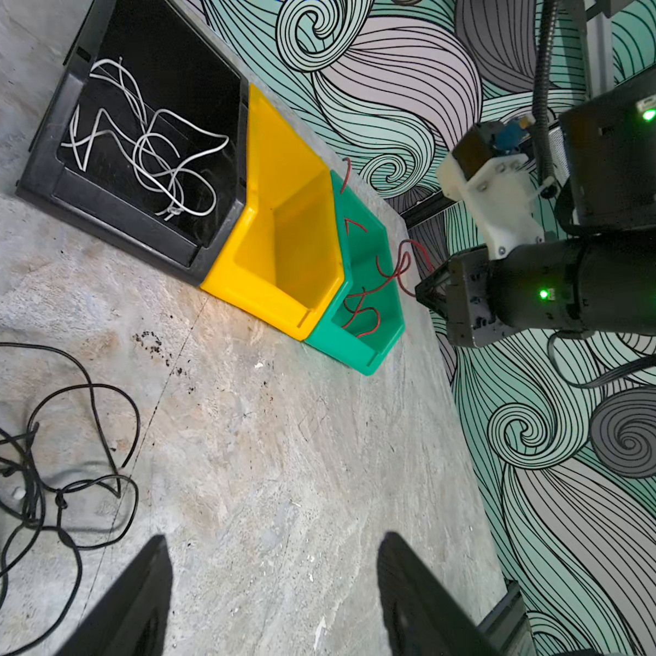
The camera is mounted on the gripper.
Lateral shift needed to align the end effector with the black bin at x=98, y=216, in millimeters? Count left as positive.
104

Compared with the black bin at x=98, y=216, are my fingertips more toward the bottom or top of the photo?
bottom

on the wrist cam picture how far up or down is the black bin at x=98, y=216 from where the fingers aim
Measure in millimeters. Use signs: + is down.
-49

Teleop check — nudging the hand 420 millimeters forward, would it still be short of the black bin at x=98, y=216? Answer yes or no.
no

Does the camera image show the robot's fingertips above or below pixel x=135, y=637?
above

